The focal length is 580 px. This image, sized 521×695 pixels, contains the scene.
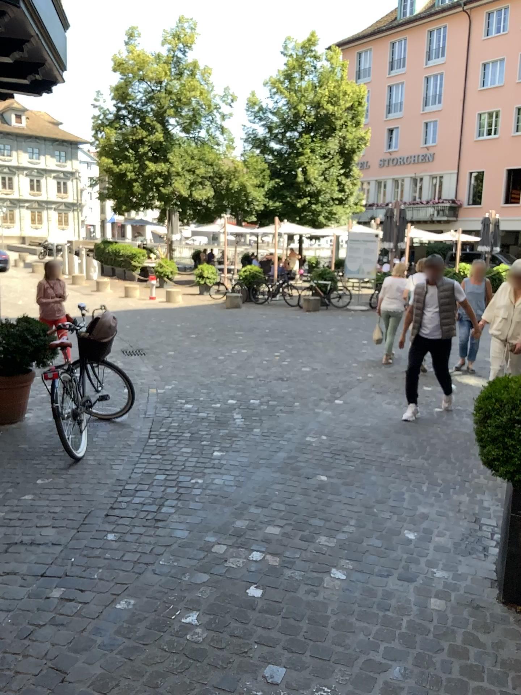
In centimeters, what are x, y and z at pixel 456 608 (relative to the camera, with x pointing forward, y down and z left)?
(276, 124, -92)

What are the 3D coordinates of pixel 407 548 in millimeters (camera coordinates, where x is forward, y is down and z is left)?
(3338, 1160, -832)

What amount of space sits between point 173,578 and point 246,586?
1.25 feet

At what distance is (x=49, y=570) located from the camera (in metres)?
3.01

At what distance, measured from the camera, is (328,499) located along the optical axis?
3998mm

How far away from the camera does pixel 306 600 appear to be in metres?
2.81

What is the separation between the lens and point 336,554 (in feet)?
10.7

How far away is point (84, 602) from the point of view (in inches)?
108

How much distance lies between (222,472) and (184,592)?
1.61 m

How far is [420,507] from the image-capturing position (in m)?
3.90

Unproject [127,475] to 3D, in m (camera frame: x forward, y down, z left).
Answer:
(4.34, 0.96, 1.00)

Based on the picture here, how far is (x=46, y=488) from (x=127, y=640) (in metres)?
1.84

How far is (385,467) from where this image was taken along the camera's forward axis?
4.64 metres

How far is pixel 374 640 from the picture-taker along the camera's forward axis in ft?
8.27

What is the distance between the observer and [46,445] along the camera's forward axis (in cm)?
493
